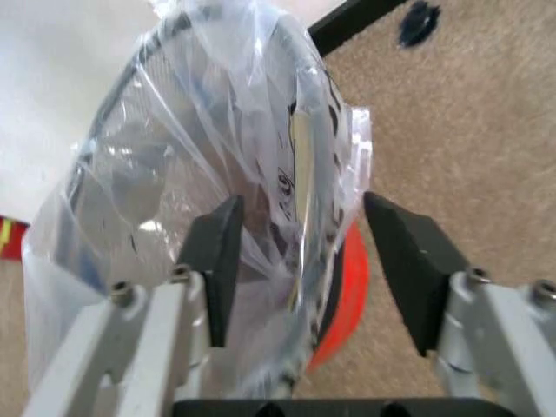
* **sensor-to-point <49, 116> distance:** 47.4 cm
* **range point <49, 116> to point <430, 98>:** 60.0 cm
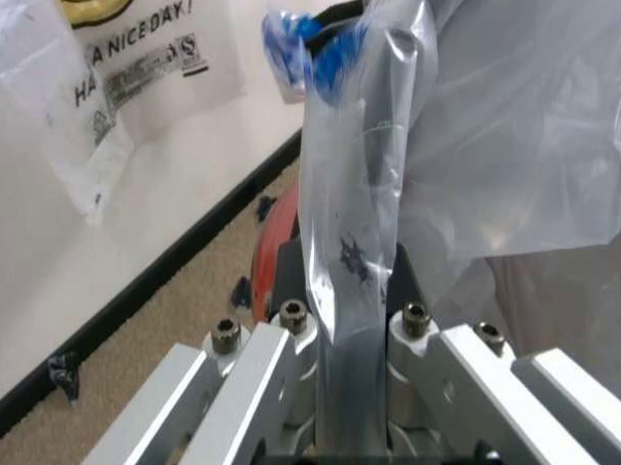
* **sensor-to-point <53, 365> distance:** 53.4 cm
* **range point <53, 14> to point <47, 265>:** 27.3 cm
